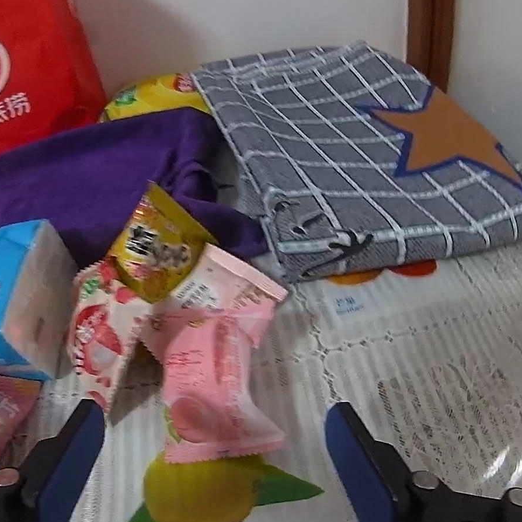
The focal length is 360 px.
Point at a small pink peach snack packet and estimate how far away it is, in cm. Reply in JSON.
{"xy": [211, 413], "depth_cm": 14.6}
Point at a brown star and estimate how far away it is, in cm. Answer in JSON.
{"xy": [441, 136], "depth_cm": 25.3}
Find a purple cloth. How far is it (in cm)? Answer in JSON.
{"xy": [84, 178], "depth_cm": 32.7}
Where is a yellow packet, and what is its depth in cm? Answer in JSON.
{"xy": [159, 244], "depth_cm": 18.2}
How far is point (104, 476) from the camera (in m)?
0.15
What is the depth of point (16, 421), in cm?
16.2
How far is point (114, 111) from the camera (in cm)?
35.5
